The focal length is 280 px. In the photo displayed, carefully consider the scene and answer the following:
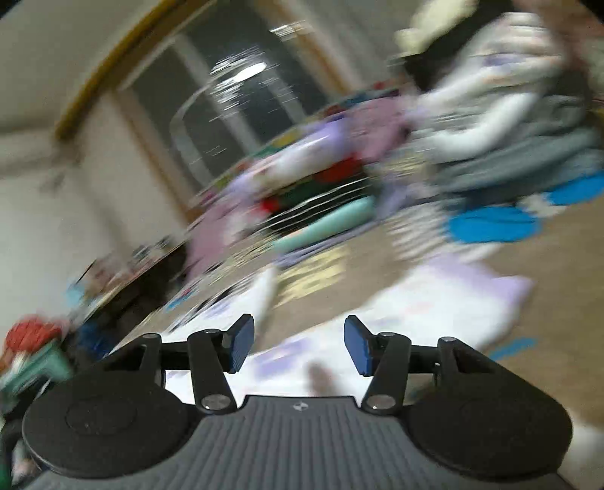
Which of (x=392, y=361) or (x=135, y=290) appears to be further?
(x=135, y=290)

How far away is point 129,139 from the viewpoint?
191.2 cm

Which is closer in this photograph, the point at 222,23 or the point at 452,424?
the point at 452,424

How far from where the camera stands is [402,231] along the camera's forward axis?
348mm

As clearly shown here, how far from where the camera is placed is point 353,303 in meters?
0.264

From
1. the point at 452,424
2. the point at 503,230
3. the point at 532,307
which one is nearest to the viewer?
the point at 452,424

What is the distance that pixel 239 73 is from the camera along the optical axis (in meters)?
1.660

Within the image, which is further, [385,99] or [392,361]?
[385,99]

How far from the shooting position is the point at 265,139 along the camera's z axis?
70.99 inches

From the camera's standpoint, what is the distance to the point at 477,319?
138 mm

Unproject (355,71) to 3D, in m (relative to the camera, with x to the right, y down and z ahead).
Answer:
(0.366, -1.176, 1.500)

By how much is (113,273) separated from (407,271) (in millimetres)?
2322

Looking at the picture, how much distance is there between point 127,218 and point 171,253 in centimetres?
59.8

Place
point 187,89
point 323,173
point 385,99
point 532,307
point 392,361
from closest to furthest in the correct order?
point 392,361, point 532,307, point 323,173, point 385,99, point 187,89

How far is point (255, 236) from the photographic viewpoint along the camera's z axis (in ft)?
4.381

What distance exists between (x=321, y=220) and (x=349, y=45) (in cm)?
162.6

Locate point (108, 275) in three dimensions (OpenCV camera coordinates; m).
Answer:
(-1.505, 0.165, 1.859)

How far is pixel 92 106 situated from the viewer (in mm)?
1830

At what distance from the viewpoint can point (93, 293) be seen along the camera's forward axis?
1.646m

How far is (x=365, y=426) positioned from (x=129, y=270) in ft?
7.620

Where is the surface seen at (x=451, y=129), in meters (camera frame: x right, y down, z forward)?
(0.181, -0.148, 0.272)

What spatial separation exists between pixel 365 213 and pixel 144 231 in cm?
228.7

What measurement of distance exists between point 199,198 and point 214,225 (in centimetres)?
38.9
